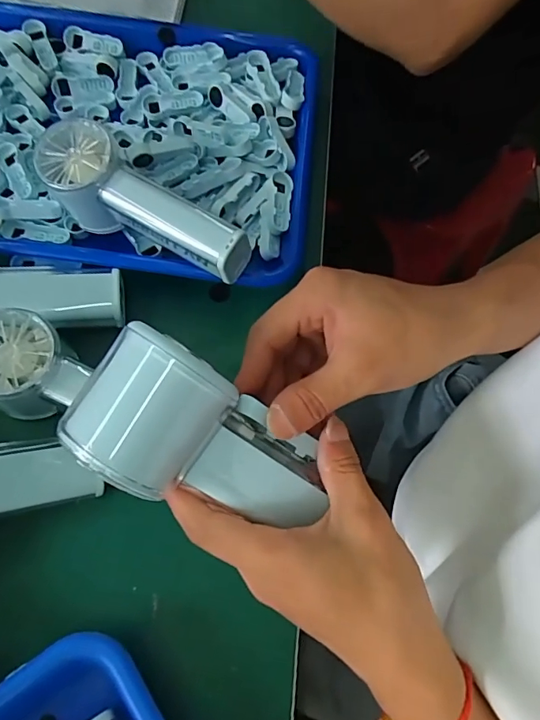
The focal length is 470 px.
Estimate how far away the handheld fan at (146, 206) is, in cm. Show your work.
Endpoints: (39, 137), (234, 282)
Real span ≈ 16.5 cm
Apparent span = √((234 - 39)² + (282 - 137)²) = 243 px
Depth = focal length · real span / apparent span = 470 · 16.5 / 243 = 31.9 cm
